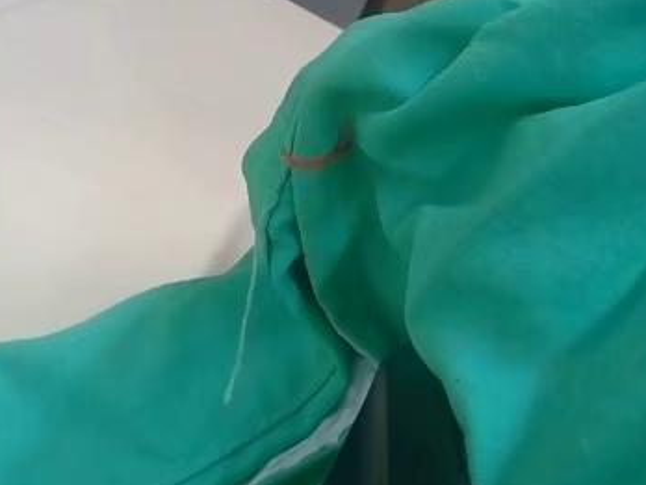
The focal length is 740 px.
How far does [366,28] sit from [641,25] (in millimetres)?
36

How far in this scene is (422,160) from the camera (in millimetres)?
89

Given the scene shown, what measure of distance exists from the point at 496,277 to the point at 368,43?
38mm

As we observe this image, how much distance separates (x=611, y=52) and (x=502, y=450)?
0.139ft

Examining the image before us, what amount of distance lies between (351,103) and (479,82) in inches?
0.85

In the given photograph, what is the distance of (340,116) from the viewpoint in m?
0.098

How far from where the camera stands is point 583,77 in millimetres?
74

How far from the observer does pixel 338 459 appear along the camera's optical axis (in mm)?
69

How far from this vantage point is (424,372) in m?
0.073

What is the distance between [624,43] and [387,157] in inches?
1.20

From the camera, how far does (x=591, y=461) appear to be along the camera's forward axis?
0.061m

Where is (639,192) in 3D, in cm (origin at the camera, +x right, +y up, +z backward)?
(3.0, 0.5, -6.7)

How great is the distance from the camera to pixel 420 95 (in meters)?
0.087

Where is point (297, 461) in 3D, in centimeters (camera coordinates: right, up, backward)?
(-0.4, -3.2, -10.4)

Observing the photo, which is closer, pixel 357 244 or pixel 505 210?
pixel 505 210

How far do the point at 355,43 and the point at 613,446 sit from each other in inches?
2.35

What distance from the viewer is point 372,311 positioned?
0.101 meters

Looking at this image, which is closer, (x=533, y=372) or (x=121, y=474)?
(x=533, y=372)

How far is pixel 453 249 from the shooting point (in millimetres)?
75

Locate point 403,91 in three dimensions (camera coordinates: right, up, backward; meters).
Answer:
(0.010, 0.018, -0.090)
